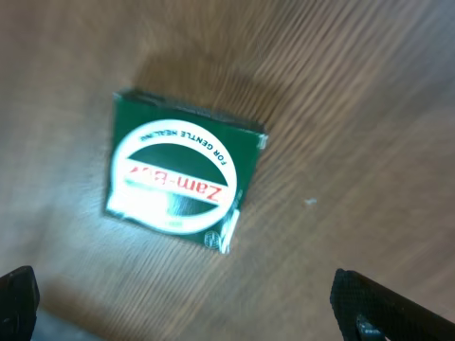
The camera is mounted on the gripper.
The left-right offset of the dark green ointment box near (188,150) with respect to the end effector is 0.2 centimetres to the left.
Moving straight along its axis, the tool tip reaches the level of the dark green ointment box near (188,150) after 5.9 centimetres.
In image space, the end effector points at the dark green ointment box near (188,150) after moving up.
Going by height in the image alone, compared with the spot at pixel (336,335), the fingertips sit higher.
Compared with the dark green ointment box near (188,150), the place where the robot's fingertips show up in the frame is lower.
